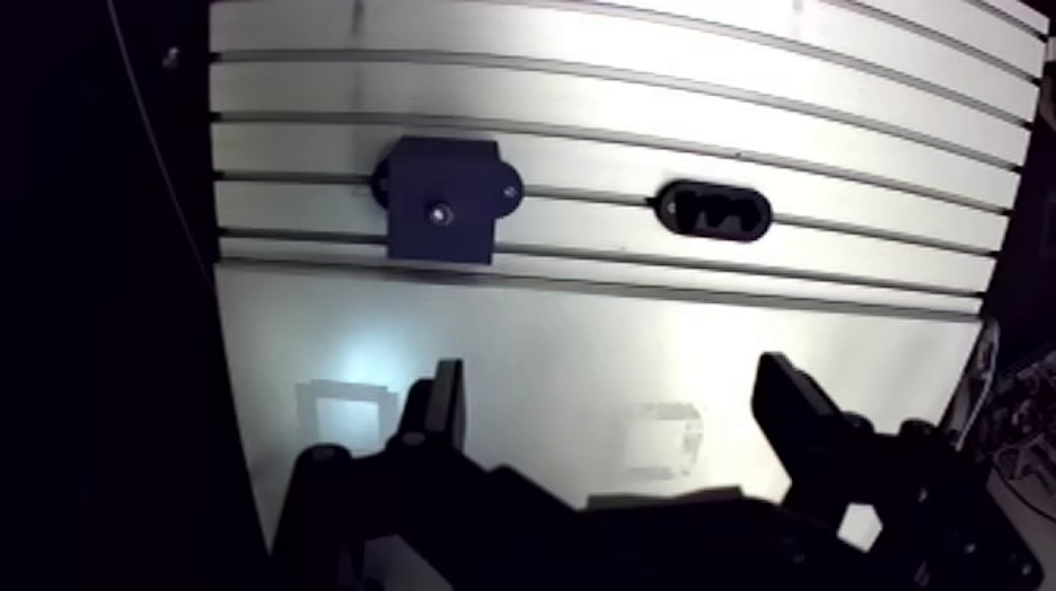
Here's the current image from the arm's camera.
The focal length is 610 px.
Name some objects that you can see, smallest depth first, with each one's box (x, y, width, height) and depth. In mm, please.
dark blue square block: [372, 137, 151, 127], 402 mm
black oval plastic part: [652, 181, 121, 61], 465 mm

